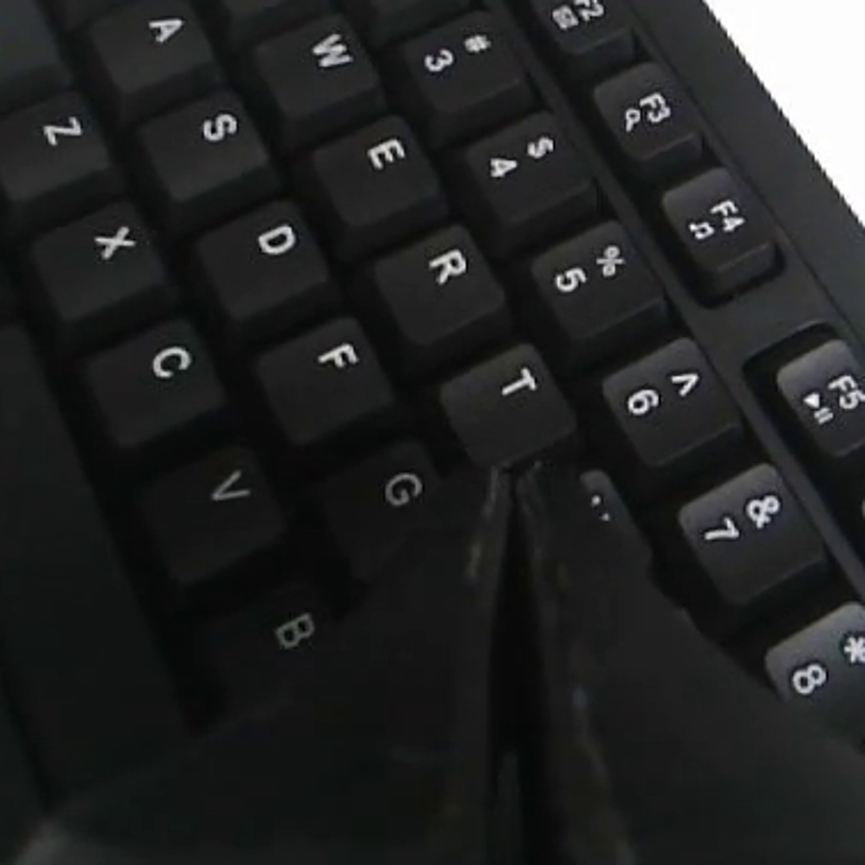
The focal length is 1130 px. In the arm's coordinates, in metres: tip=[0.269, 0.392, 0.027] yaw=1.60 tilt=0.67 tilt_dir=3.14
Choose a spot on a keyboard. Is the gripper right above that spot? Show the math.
Keyboard: at (260, 154)
Spot straight below the gripper: (502, 615)
Error right in the image ≈ -0.034 m
Error up in the image ≈ 0.060 m
Image right, in the arm's axes = (cos(yaw), sin(yaw)) = (cos(1.60), sin(1.60)) = (-0.029, 1.000)
Image up, in the arm's axes = (-sin(yaw), cos(yaw)) = (-1.000, -0.029)
Move = error right × image right + error up × image up = -0.034 × (-0.029, 1.000) + 0.060 × (-1.000, -0.029) = (-0.059, -0.036) m
New position = tip + move = (0.269, 0.392) + (-0.059, -0.036) = (0.210, 0.356) m
Length of the move = √((-0.059)² + (-0.036)²) = 0.069 m
Lined up (within 0.02 m)? 0.069 ≥ 0.02, so no
